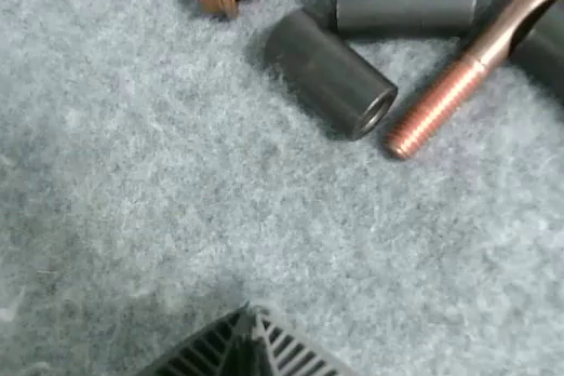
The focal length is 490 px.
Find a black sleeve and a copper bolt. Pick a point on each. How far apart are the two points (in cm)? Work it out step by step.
Black sleeve: pixel (330, 75), depth: about 12.4 cm
Copper bolt: pixel (469, 72), depth: about 12.0 cm
Offset in the image plane: about 3.4 cm
Depth offset = 12.4 - 12.0 = 0.4 cm
Distance = sqrt(offset in the image plane^2 + depth offset^2) = sqrt(3.4^2 + 0.4^2) = 3.4 cm
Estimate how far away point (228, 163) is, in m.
0.14
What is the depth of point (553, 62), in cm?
11.6
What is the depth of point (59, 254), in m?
0.15
